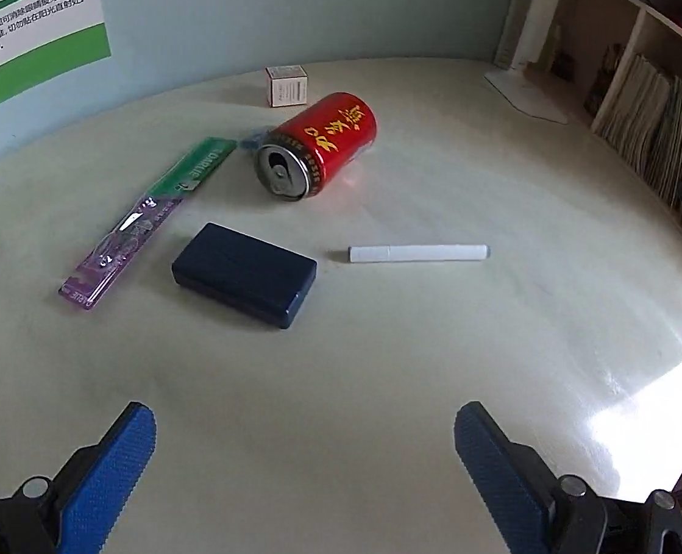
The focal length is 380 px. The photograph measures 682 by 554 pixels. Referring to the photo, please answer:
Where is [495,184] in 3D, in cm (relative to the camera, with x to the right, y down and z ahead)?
(16.2, -9.8, 36.2)

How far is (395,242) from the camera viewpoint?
0.958ft

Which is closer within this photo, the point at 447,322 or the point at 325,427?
the point at 325,427

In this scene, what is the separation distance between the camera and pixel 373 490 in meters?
0.183

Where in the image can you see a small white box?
(286, 86)

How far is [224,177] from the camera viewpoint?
12.57 inches

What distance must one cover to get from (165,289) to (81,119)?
1.146 feet

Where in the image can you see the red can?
[318,144]

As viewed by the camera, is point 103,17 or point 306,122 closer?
point 306,122

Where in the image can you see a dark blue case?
[244,273]

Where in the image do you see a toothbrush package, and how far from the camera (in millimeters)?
[148, 214], 275 millimeters

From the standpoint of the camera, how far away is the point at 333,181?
0.327 m

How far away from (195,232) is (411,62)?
482mm

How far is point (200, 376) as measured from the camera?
0.690ft

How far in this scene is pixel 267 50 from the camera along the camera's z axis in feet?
1.504

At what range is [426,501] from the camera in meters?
0.181

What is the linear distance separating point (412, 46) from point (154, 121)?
442mm

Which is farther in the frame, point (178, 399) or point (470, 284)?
point (470, 284)

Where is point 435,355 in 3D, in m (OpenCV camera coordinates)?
(0.063, 0.050, 0.238)

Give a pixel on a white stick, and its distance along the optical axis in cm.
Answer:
(420, 253), 27.8 cm

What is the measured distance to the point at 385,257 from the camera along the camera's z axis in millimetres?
275

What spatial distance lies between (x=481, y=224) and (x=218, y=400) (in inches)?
10.25
